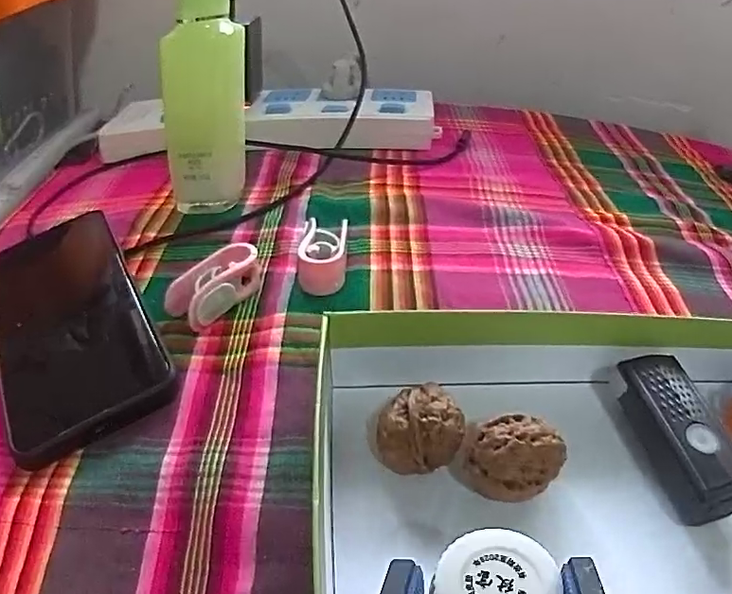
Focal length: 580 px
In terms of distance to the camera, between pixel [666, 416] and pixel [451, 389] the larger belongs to pixel [451, 389].
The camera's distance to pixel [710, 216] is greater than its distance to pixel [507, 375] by 14.7 cm.
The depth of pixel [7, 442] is 18.9 cm.
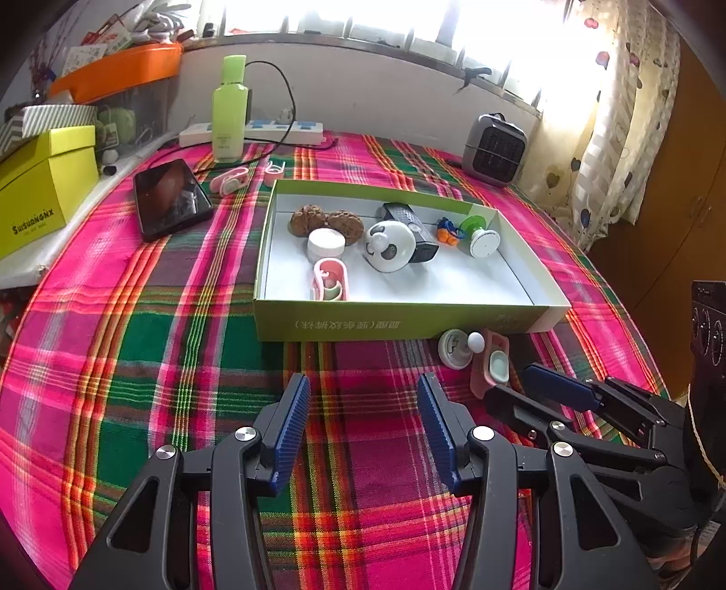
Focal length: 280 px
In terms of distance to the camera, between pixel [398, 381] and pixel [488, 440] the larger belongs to pixel [398, 381].
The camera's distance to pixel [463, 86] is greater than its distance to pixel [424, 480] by 36.8 cm.
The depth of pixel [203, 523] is 8.5 cm.
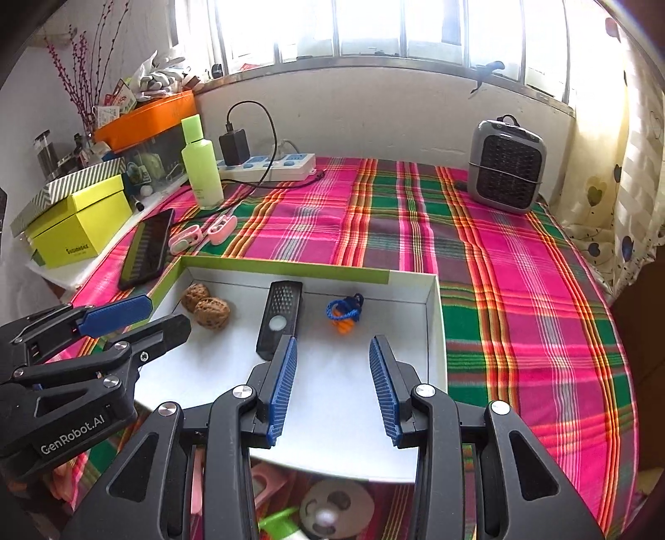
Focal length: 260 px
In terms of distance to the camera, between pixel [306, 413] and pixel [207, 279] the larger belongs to pixel [207, 279].
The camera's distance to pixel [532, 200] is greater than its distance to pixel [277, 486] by 17.0 cm.
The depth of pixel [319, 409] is 15.5 cm.
